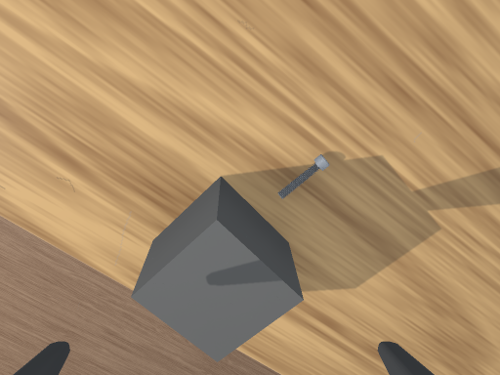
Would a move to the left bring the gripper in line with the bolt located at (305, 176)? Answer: Nope
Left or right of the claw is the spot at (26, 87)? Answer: Left
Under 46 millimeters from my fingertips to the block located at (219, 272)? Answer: Yep
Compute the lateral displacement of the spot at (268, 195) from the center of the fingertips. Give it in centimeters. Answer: Right: 2.0 centimeters
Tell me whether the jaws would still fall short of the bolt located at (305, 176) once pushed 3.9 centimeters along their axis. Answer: Yep
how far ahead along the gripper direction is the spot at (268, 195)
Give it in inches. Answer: 2.9 inches
